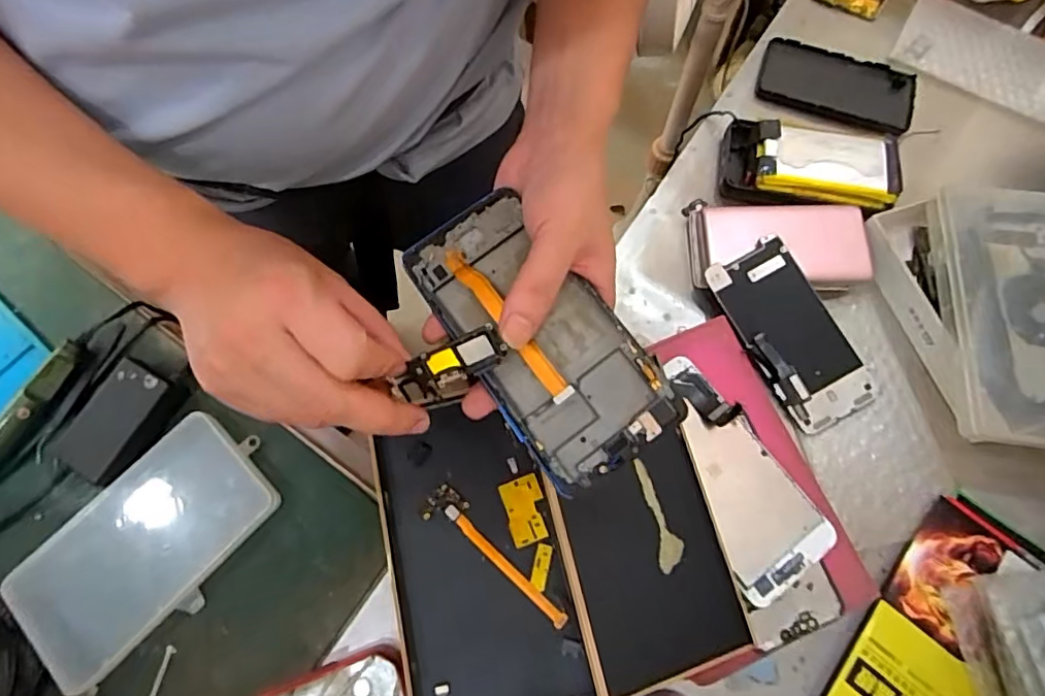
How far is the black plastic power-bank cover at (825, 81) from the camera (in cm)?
53.1
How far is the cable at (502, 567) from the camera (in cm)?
35.6
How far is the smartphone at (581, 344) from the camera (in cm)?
29.6
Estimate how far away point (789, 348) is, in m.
0.437
